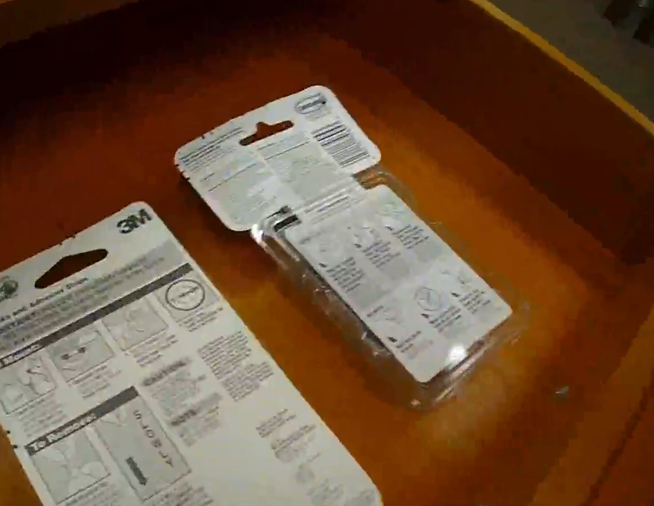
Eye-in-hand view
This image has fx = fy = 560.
Depth estimate for the spot at column 472, row 8, please. Answer in meters. A rough figure will do. 0.35m
Depth estimate for the spot at column 354, row 141, please. Answer in meters. A rough figure will do. 0.31m
Depth estimate for the spot at column 614, row 281, please. Answer in meters. A rough figure will do. 0.35m
Depth estimate for the spot at column 368, row 406, please. Answer in meters. A rough figure will do. 0.24m
Depth estimate for the spot at column 12, row 224, please. Answer in meters. A rough figure will do. 0.25m
Depth estimate for the spot at column 311, row 385, please. Answer in meters. A rough figure will do. 0.24m
Need depth of the spot at column 136, row 295 from the camera. Answer in meters. A rough figure will do. 0.22m
